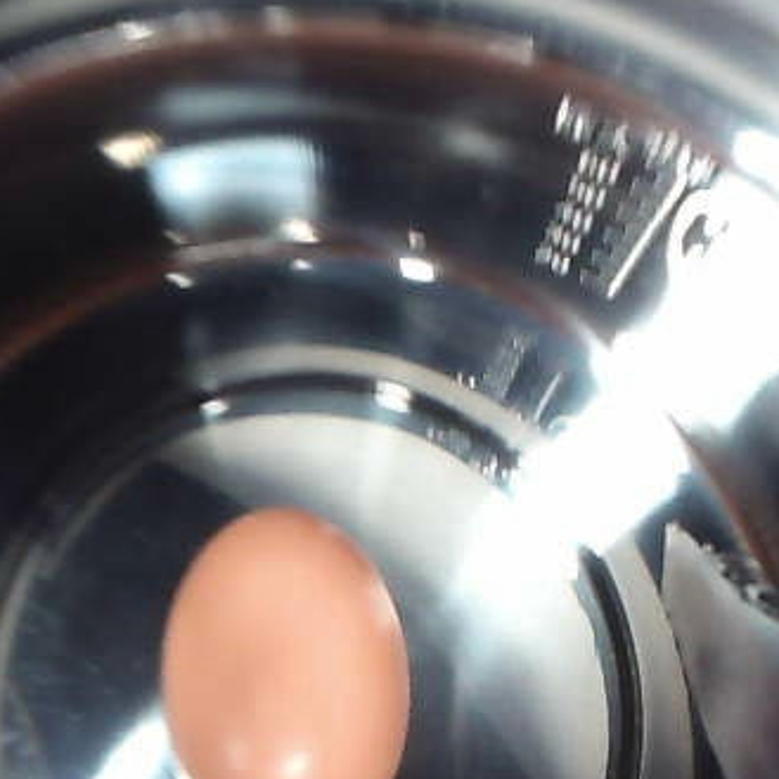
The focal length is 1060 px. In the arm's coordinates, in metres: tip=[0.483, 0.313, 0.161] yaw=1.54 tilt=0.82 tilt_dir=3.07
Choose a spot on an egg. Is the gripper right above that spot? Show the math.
Egg: pixel (287, 683)
Where the gripper would land: (296, 641)
Gap right in the picture ≈ -0.001 m
Gap up in the picture ≈ -0.006 m
Picture right, in the arm's axes = (cos(yaw), sin(yaw)) = (cos(1.54), sin(1.54)) = (0.031, 1.000)
Picture up, in the arm's axes = (-sin(yaw), cos(yaw)) = (-1.000, 0.031)
Move = gap right · picture right + gap up · picture up = -0.001 · (0.031, 1.000) + (-0.006) · (-1.000, 0.031) = (0.006, -0.001) m
Goal = tip + move = (0.483, 0.313) + (0.006, -0.001) = (0.489, 0.312) m
Length of the move = √(0.006² + (-0.001)²) = 0.006 m
Lined up (within 0.02 m)? 0.006 < 0.02, so yes
